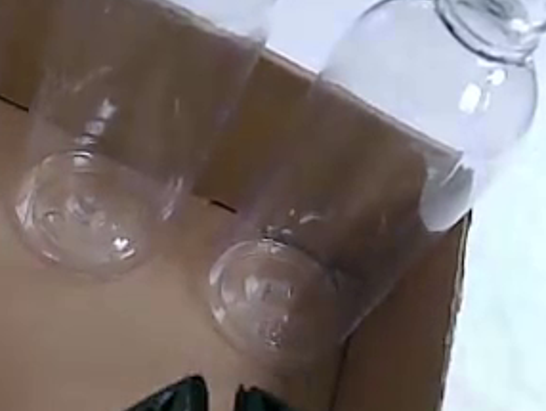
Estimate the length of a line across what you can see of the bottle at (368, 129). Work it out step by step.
True span ≈ 4.3 cm
Edges: (311, 88), (471, 202)
Apparent span = √((471 − 311)² + (202 − 88)²) = 196 px
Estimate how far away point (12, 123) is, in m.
0.26
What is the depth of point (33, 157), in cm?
22.0
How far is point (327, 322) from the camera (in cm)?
23.6
